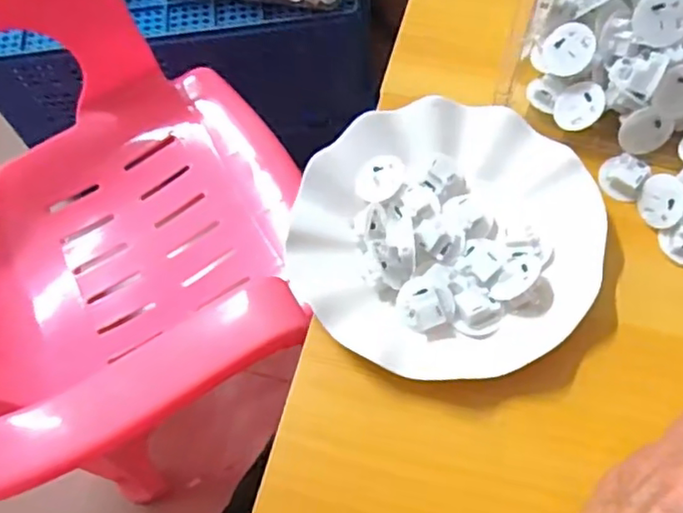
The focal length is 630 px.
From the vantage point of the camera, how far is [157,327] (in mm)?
711

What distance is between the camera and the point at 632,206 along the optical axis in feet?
1.308

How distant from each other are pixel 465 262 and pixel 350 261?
7.0 cm

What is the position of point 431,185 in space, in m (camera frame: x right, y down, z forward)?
(0.057, -0.045, 0.398)

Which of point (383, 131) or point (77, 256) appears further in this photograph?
point (77, 256)

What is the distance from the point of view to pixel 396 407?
1.177 feet

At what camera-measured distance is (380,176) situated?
0.397 metres

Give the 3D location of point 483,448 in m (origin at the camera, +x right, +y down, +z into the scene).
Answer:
(0.079, 0.107, 0.349)

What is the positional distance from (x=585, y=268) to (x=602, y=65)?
137 mm

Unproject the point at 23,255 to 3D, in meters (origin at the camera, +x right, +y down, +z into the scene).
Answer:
(-0.344, -0.001, 0.678)

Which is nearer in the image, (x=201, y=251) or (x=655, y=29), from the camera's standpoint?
(x=655, y=29)

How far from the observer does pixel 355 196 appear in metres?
0.402

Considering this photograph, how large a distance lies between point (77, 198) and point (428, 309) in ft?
1.740

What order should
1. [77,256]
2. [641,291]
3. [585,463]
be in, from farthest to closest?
[77,256], [641,291], [585,463]

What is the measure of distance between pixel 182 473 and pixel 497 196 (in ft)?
2.277

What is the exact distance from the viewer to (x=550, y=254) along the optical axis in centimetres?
37.8

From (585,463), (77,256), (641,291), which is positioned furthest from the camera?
(77,256)

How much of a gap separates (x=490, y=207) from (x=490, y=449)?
14.9 cm

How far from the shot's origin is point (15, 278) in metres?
0.666

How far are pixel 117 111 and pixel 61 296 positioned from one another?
22.2cm

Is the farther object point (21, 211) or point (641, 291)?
point (21, 211)

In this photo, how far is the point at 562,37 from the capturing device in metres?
0.401

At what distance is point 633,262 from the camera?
386 millimetres
